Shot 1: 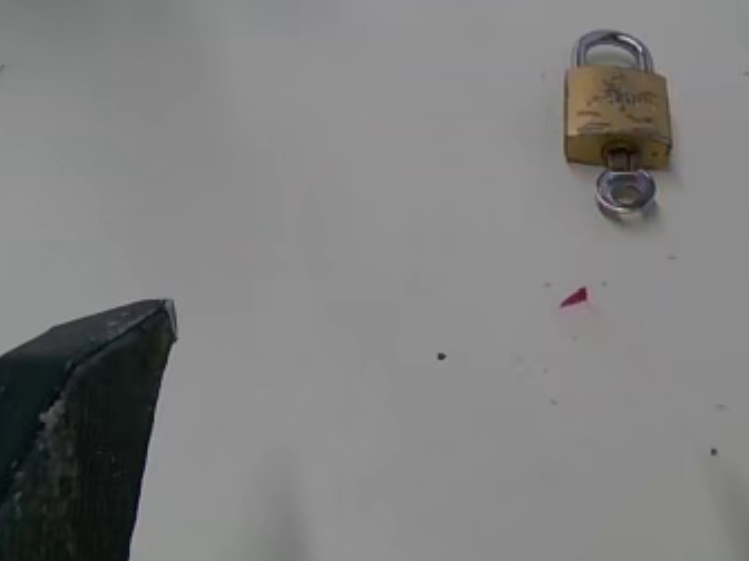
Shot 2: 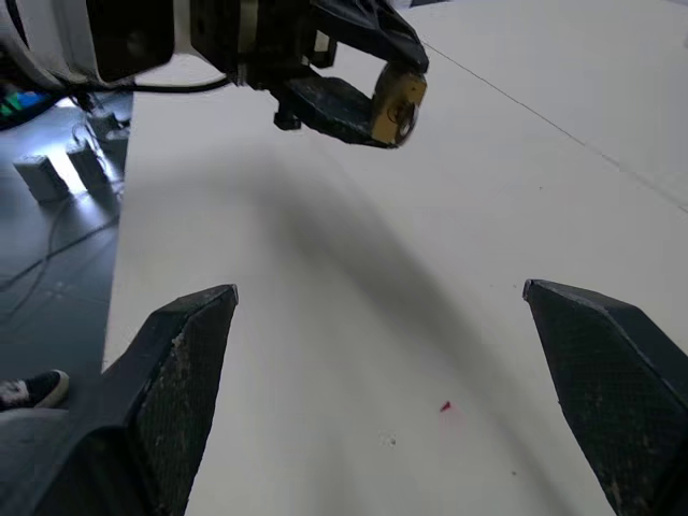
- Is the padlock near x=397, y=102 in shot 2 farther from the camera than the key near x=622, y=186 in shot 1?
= no
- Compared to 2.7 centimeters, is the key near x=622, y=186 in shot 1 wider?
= no
